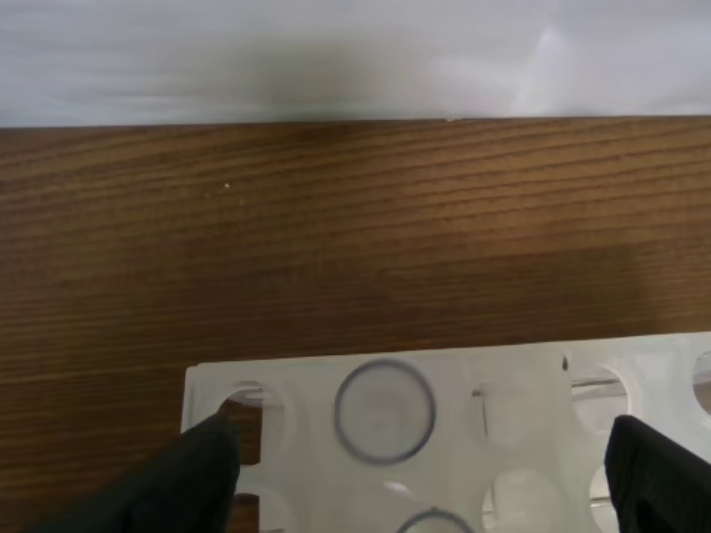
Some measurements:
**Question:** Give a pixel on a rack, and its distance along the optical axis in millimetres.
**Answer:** (526, 400), 121 millimeters

